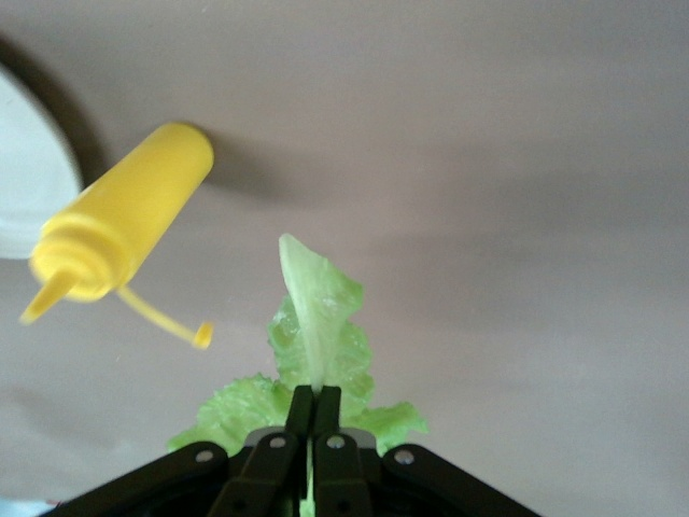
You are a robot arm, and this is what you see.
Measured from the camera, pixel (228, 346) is 44.7 cm away.
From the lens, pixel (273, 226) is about 34.2 cm away.
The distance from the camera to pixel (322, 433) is 12.3 cm.
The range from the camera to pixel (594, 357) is 39.6 cm.
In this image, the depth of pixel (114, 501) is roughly 9.3 cm.
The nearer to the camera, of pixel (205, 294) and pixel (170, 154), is pixel (170, 154).
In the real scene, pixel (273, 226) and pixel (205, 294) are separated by 11.5 cm, point to point.
